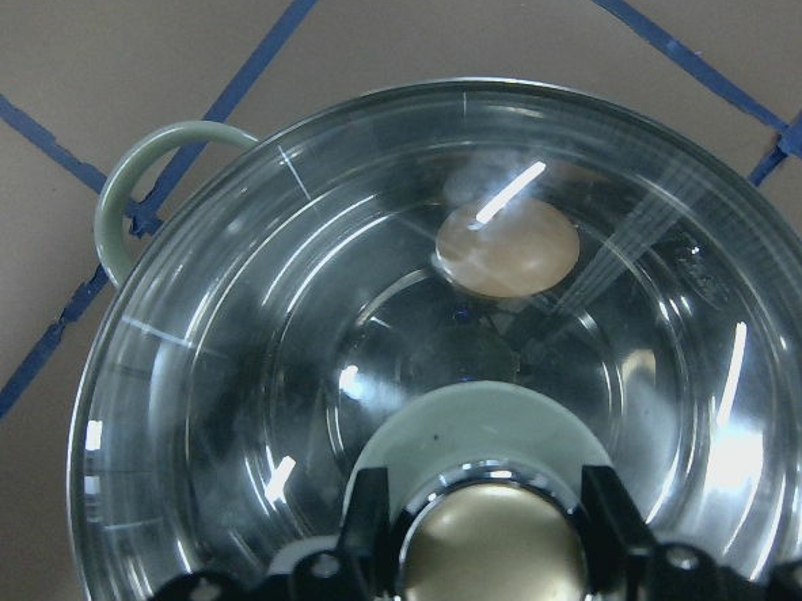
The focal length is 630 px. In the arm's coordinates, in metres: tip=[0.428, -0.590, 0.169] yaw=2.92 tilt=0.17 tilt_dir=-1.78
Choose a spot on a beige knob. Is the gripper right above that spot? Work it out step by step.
Beige knob: at (489, 547)
Spot straight below the gripper: (483, 502)
Error right in the picture ≈ -0.001 m
Error up in the picture ≈ -0.001 m
Picture right, in the arm's axes = (cos(yaw), sin(yaw)) = (cos(2.92), sin(2.92)) = (-0.976, 0.220)
Picture up, in the arm's axes = (-sin(yaw), cos(yaw)) = (-0.220, -0.976)
Move = error right × picture right + error up × picture up = -0.001 × (-0.976, 0.220) + (-0.001) × (-0.220, -0.976) = (0.001, 0.001) m
New position = tip + move = (0.428, -0.590) + (0.001, 0.001) = (0.429, -0.589) m
Distance to move = √(0.001² + 0.001²) = 0.001 m
Lined up (within 0.02 m)? 0.001 < 0.02, so yes
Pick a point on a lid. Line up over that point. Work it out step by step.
Lid: at (244, 358)
Spot straight below the gripper: (483, 502)
Error right in the picture ≈ -0.083 m
Error up in the picture ≈ 0.033 m
Picture right, in the arm's axes = (cos(yaw), sin(yaw)) = (cos(2.92), sin(2.92)) = (-0.976, 0.220)
Picture up, in the arm's axes = (-sin(yaw), cos(yaw)) = (-0.220, -0.976)
Move = error right × picture right + error up × picture up = -0.083 × (-0.976, 0.220) + 0.033 × (-0.220, -0.976) = (0.074, -0.050) m
New position = tip + move = (0.428, -0.590) + (0.074, -0.050) = (0.502, -0.640) m
Distance to move = √(0.074² + (-0.050)²) = 0.089 m
Lined up before the move (within 0.02 m)? 0.089 ≥ 0.02, so no
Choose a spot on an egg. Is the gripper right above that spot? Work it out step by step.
Egg: at (505, 246)
Spot straight below the gripper: (483, 502)
Error right in the picture ≈ 0.018 m
Error up in the picture ≈ 0.076 m
Picture right, in the arm's axes = (cos(yaw), sin(yaw)) = (cos(2.92), sin(2.92)) = (-0.976, 0.220)
Picture up, in the arm's axes = (-sin(yaw), cos(yaw)) = (-0.220, -0.976)
Move = error right × picture right + error up × picture up = 0.018 × (-0.976, 0.220) + 0.076 × (-0.220, -0.976) = (-0.034, -0.070) m
New position = tip + move = (0.428, -0.590) + (-0.034, -0.070) = (0.394, -0.660) m
Distance to move = √((-0.034)² + (-0.070)²) = 0.078 m
Lined up (within 0.02 m)? 0.078 ≥ 0.02, so no
